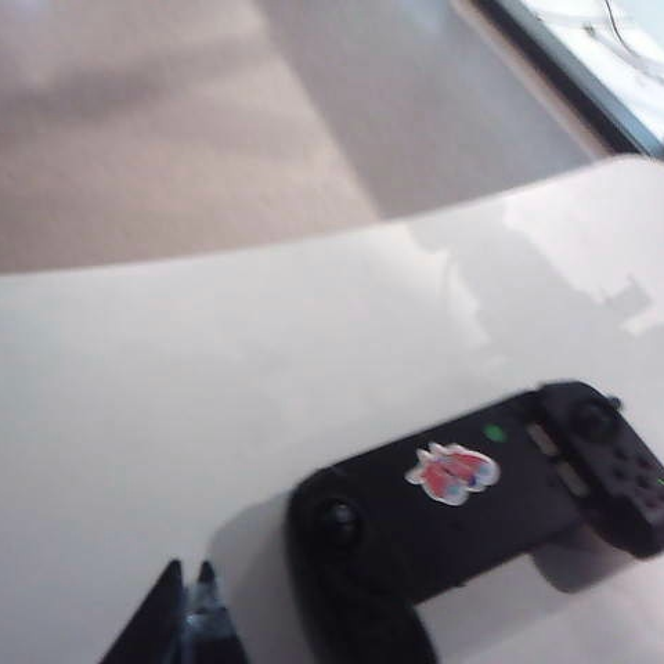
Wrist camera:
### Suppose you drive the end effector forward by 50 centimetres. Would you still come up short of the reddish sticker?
No

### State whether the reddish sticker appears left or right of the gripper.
Right

